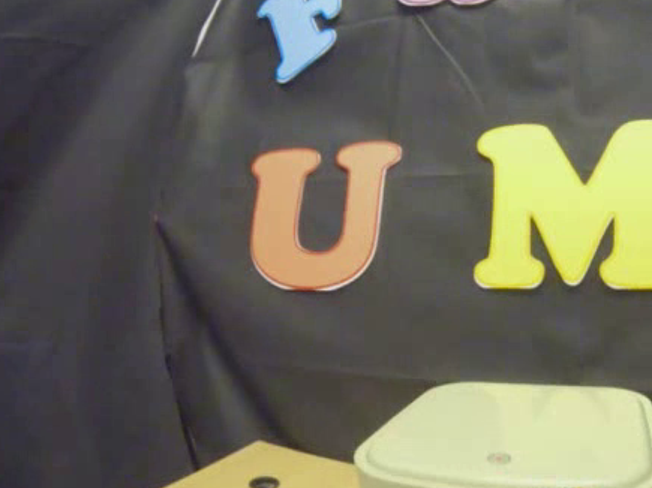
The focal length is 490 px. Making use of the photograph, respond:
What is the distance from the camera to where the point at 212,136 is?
1.09 meters

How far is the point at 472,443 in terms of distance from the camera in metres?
0.28

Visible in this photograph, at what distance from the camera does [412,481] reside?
0.817 ft

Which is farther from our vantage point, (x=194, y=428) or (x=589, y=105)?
(x=194, y=428)

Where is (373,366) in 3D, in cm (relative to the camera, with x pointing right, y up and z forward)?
(7.8, -24.2, 83.3)

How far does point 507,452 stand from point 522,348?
0.49 m

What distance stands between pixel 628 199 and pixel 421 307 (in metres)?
0.40

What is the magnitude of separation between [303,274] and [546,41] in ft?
2.13

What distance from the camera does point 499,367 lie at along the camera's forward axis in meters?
0.72

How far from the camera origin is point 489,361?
72.7cm

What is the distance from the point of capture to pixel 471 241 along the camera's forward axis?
0.77 meters

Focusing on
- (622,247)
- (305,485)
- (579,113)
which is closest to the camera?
(622,247)

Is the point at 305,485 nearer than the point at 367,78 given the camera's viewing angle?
Yes

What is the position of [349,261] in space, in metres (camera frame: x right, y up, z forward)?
(0.044, -0.035, 0.877)

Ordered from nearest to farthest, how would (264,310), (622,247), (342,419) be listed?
(622,247) < (342,419) < (264,310)

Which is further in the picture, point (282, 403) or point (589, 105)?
point (282, 403)

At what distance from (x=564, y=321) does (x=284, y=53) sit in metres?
0.88

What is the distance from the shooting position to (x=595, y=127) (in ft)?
2.15

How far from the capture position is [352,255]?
2.873 feet

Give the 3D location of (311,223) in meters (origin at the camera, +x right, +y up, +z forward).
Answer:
(-0.030, 0.043, 0.929)

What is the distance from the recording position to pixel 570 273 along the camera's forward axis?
0.66 m

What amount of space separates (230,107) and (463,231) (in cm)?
66.3

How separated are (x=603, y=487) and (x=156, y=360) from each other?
1.04 m
